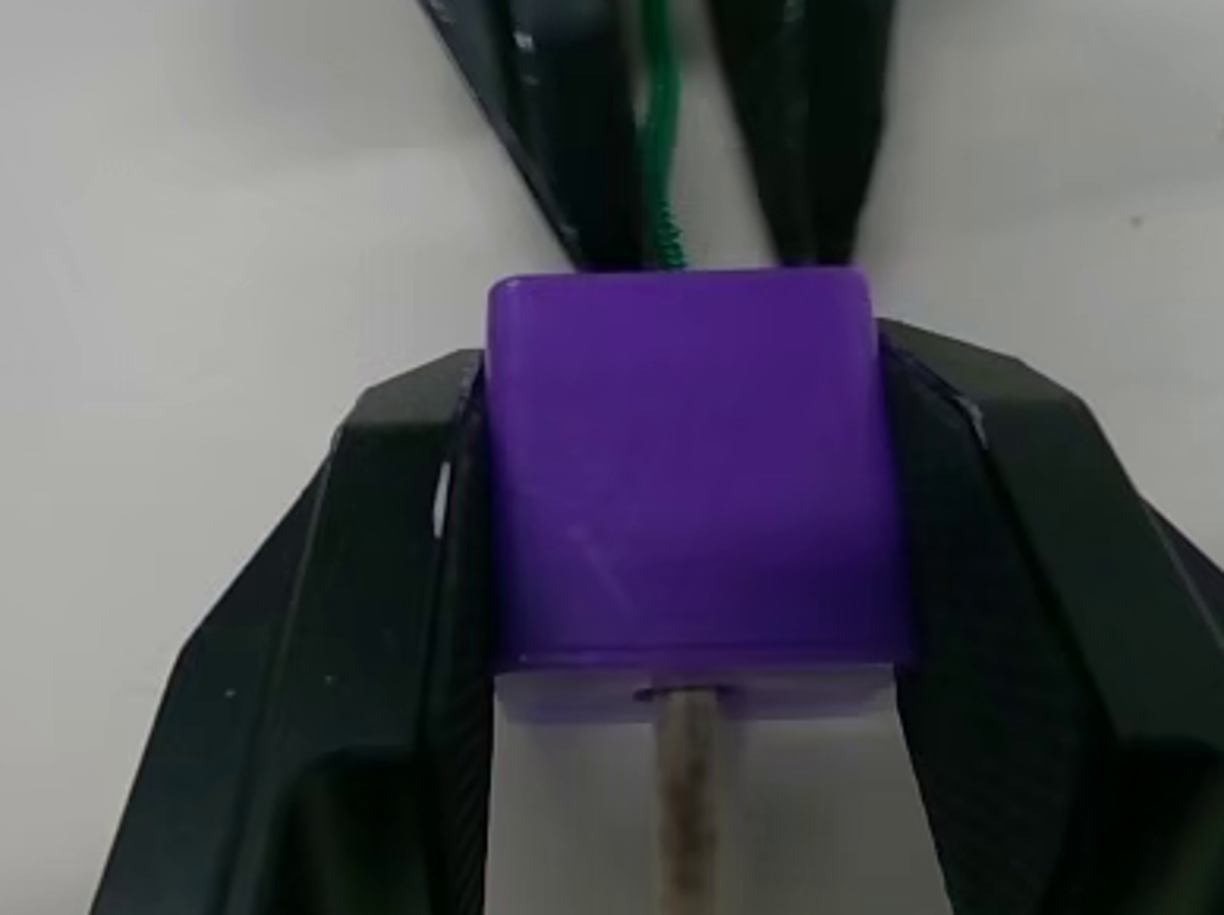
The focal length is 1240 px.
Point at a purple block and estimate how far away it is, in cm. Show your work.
Position in the image: (687, 422)
Endpoints: (690, 274), (706, 683)
Size in pixels = √((706 − 690)² + (683 − 274)²) = 409 px
True size ≈ 2.8 cm
Depth = focal length × true size / size in pixels = 1240 × 2.8 / 409 = 8.5 cm
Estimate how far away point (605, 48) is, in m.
0.099
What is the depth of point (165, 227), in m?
0.123
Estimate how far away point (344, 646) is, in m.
0.064
